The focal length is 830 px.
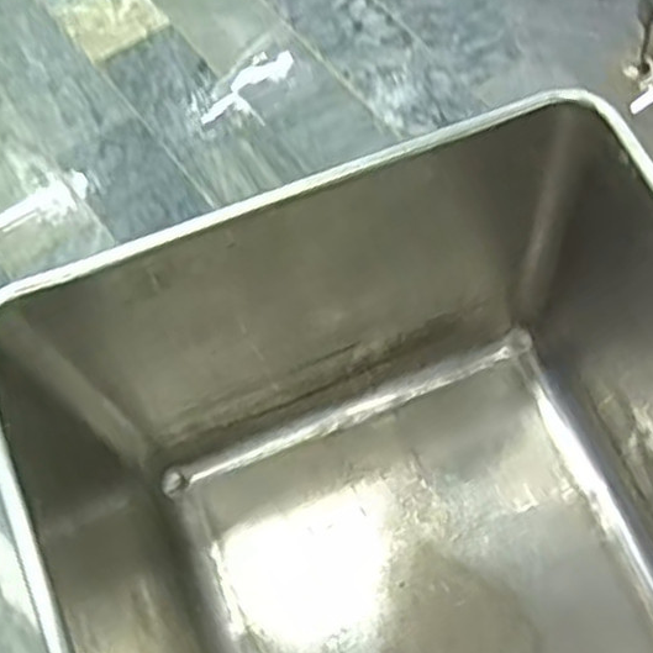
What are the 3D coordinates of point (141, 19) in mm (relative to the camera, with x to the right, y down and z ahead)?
(-428, -724, 2229)

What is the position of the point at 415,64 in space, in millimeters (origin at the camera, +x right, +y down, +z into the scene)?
(218, -596, 2028)

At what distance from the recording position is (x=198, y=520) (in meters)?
1.230

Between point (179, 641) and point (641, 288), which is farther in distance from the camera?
point (179, 641)

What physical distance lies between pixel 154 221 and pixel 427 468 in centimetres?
92.0

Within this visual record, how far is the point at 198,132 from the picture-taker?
6.547 ft

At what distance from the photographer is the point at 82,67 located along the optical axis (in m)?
2.176

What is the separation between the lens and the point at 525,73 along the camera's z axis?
195.6 cm

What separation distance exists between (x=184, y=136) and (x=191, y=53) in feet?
0.874

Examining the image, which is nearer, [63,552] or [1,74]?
[63,552]

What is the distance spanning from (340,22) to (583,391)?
4.269 ft

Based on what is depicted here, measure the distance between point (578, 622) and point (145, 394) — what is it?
66.7 centimetres

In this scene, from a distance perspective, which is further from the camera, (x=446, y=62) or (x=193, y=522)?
(x=446, y=62)

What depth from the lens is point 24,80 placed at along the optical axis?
217.5 cm

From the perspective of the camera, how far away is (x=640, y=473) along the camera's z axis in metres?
1.079

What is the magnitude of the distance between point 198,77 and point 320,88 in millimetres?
294

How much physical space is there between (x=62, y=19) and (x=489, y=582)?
178.8 cm

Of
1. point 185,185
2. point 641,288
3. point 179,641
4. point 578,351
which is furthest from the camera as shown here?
point 185,185

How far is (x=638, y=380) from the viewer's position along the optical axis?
3.289 feet

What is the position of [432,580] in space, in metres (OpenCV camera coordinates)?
(0.151, 0.362, 1.140)

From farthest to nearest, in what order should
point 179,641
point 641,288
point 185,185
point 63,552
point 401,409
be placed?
point 185,185 > point 401,409 > point 179,641 > point 641,288 > point 63,552

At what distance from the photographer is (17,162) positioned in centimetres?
203.1

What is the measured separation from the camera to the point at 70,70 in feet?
7.141
